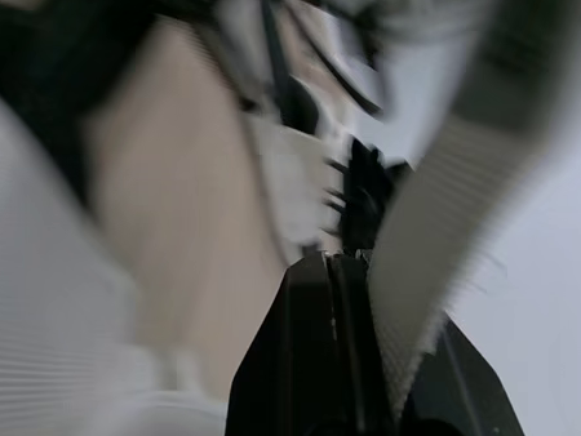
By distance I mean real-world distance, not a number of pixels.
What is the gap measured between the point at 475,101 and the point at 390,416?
4.4cm

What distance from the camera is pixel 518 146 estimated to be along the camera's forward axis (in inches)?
2.43

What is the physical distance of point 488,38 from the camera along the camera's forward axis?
0.228ft

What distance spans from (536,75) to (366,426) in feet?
0.154

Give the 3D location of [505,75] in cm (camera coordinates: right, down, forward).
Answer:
(2.8, -1.9, 6.6)

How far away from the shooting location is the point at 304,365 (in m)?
0.060

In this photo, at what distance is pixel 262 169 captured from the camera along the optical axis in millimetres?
394

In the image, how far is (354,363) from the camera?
0.061 metres

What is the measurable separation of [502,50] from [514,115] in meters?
0.010

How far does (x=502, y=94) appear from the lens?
6.6 centimetres

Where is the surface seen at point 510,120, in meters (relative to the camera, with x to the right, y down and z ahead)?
(0.028, -0.012, 0.063)

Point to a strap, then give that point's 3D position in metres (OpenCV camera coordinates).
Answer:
(475, 139), at (0.025, -0.011, 0.069)

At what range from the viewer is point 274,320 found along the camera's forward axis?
6.8 centimetres

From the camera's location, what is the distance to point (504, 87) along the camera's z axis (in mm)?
66
